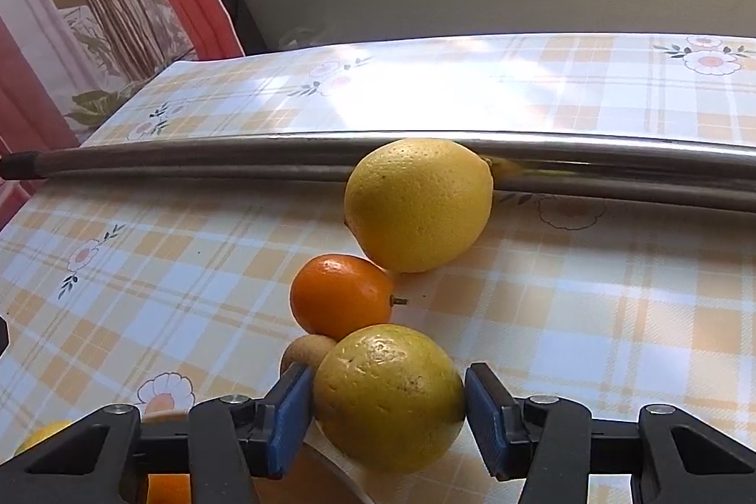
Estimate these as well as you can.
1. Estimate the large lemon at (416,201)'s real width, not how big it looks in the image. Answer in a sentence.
Edge to edge, the large lemon at (416,201) spans 5.9 centimeters.
